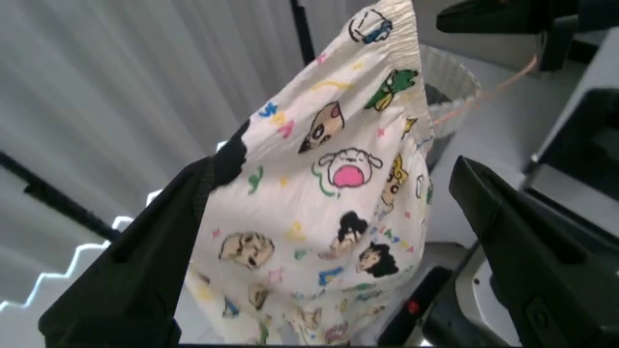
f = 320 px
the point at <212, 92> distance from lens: 55.3 inches
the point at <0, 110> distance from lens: 37.9 inches
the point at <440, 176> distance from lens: 50.8 inches
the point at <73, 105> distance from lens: 43.1 inches
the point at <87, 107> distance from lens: 44.1 inches
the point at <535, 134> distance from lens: 51.9 inches
